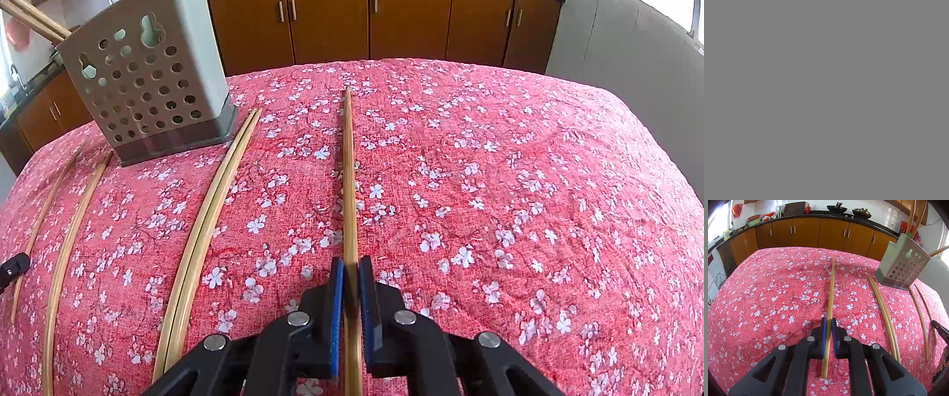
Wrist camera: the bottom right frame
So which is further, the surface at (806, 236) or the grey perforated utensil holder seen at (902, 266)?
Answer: The surface at (806, 236).
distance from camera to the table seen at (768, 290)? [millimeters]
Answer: Around 144 mm.
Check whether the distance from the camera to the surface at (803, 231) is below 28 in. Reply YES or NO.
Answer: NO.
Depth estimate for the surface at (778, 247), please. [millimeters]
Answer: Around 1155 mm.
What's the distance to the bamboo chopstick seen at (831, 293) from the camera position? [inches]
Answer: Around 6.0 in.
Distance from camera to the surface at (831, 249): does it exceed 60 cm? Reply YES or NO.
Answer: YES.
